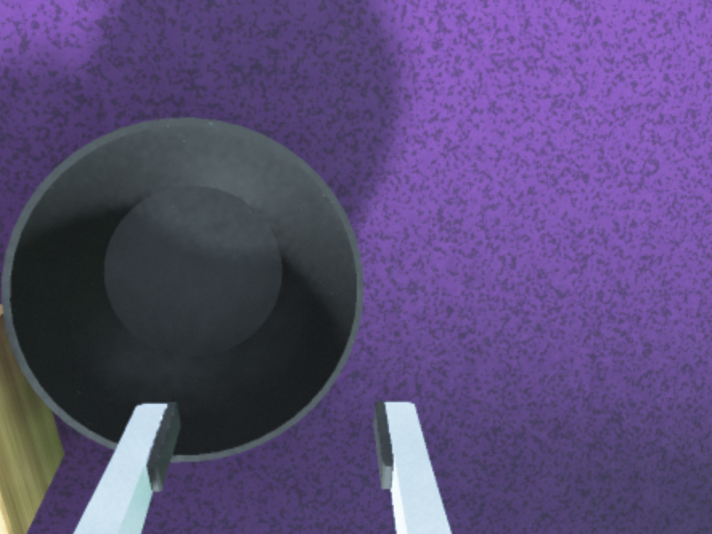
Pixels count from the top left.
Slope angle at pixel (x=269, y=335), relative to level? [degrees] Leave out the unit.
50
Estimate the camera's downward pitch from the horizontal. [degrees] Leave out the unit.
72
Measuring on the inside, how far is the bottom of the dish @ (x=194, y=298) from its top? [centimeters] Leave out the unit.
5.8
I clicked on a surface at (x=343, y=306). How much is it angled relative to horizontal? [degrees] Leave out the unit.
78
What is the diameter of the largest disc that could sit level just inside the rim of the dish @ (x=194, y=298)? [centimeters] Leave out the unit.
14.3
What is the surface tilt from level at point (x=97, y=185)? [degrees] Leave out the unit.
62
